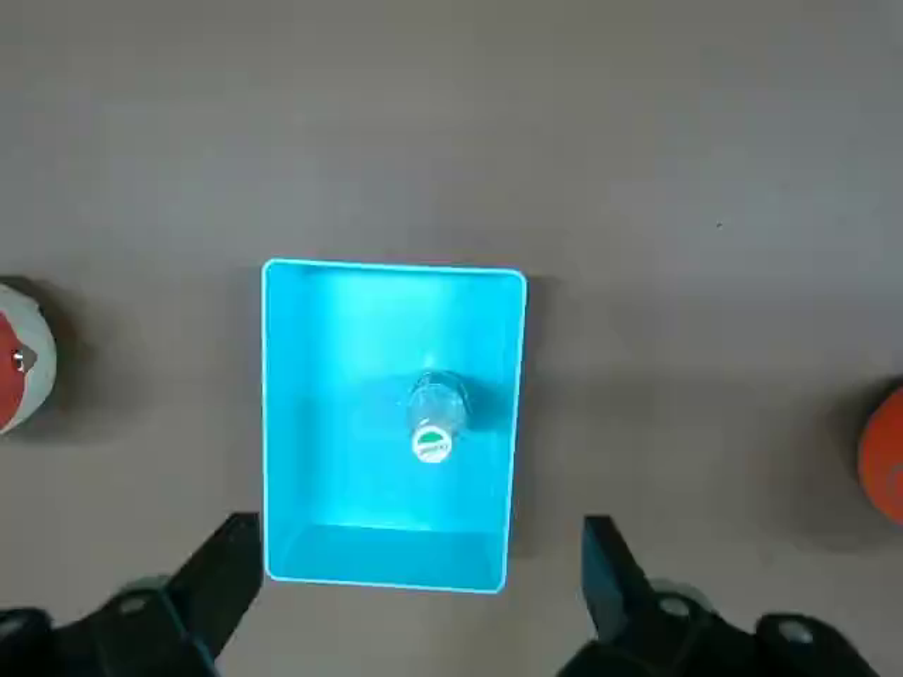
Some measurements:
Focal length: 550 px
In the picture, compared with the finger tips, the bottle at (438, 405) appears higher.
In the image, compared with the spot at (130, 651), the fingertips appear higher.
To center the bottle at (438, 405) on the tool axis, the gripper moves 1.2 cm to the left and 4.5 cm down.
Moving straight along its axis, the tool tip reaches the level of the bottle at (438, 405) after 33.4 cm.
